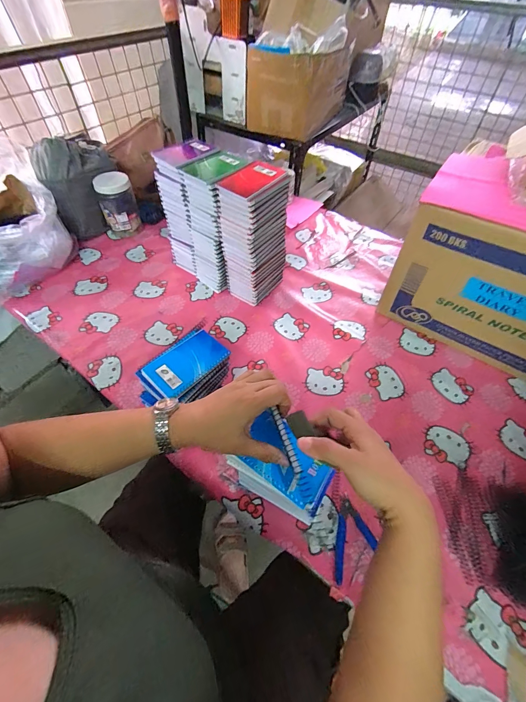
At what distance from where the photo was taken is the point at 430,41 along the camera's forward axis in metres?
1.295

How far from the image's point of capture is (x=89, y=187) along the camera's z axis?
0.850 metres

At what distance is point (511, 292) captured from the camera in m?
0.572

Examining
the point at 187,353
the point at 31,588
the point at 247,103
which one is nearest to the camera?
the point at 31,588

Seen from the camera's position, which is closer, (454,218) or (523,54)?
(454,218)

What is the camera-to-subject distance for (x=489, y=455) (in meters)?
0.574

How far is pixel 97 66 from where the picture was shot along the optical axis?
911 mm

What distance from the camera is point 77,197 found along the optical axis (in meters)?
0.857

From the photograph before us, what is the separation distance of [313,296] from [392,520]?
617mm

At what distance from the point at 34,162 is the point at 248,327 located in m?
0.691

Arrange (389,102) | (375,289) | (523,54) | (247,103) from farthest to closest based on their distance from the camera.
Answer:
(389,102) > (523,54) > (247,103) > (375,289)

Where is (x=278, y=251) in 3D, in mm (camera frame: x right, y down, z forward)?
(37, -239, 751)

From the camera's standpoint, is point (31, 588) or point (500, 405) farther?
point (500, 405)

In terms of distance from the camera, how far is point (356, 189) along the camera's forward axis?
64.13 inches

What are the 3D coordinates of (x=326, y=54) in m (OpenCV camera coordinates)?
(0.187, -0.870, 0.915)

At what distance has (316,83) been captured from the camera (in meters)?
0.982

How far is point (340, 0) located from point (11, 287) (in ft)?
3.873

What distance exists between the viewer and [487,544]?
48.1 centimetres

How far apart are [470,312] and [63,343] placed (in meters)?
0.883

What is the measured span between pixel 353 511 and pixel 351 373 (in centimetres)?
27.7

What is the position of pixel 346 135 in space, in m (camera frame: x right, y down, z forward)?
(0.454, -1.175, 1.698)

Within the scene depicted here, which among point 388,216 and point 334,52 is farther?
point 388,216

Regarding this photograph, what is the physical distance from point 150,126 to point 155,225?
12.93 inches
